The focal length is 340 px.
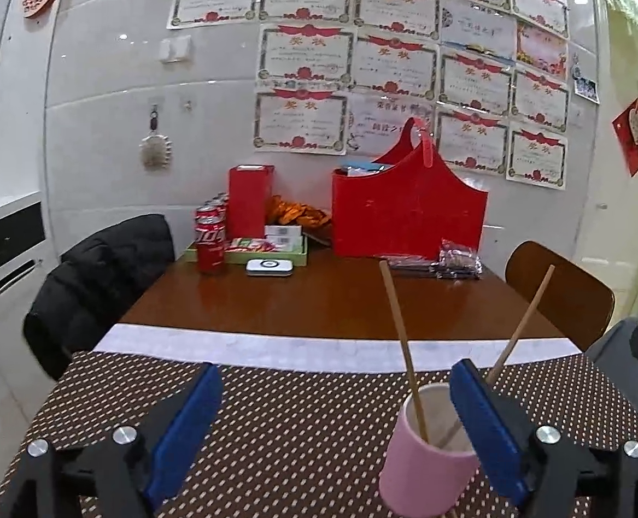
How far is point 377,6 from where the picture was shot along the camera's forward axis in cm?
80.0

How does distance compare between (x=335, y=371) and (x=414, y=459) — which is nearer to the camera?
(x=414, y=459)

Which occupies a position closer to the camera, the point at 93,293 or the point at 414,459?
the point at 414,459

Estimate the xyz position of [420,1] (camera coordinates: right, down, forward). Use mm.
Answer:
(300, -812, 788)

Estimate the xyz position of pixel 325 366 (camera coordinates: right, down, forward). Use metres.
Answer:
(0.008, 0.147, 0.446)

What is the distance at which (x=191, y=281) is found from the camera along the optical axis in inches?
26.09

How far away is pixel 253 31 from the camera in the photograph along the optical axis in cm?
82.6

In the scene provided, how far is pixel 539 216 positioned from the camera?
103.6 cm

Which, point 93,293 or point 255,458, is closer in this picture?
point 255,458

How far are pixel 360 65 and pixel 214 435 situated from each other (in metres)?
0.968

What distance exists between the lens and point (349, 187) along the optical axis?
807 millimetres

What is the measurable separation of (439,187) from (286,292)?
0.459 meters

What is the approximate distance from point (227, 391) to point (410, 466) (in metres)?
0.251

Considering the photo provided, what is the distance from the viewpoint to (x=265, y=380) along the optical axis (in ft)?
1.344

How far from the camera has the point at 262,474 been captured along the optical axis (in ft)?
0.901

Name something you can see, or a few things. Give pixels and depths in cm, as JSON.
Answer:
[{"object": "dotted mat", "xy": [277, 458], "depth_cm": 29.6}, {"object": "wooden chair", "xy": [559, 299], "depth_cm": 72.2}, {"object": "pink cup", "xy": [427, 463], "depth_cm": 19.9}, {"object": "black jacket", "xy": [97, 283], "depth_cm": 55.4}, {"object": "wooden table", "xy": [321, 299], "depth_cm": 63.3}, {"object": "red bag", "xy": [408, 217], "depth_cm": 82.1}]

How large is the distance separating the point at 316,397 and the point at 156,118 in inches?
37.48

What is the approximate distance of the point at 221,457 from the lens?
0.289 meters
